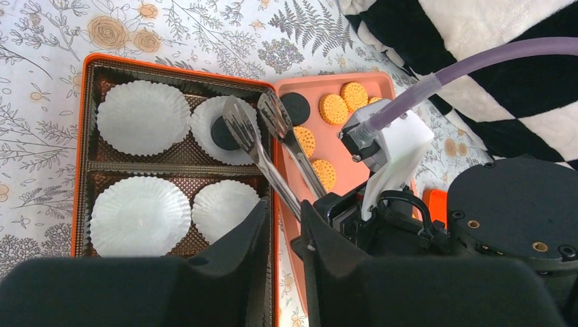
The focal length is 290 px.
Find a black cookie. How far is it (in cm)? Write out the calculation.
Position in the image: (296, 103)
Opposite edges: (290, 93), (304, 121)
Apparent size = sqrt((304 - 290)^2 + (121 - 93)^2) = 31 px
Physical size ≈ 4.3 cm
Distance = focal length * physical size / apparent size = 290 * 4.3 / 31 = 40.2 cm
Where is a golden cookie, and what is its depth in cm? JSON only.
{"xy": [354, 93], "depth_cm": 45.6}
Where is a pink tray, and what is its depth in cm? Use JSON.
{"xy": [311, 86], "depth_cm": 43.1}
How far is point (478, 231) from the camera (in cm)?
11.8
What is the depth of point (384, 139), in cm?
17.9
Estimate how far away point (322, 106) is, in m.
0.428
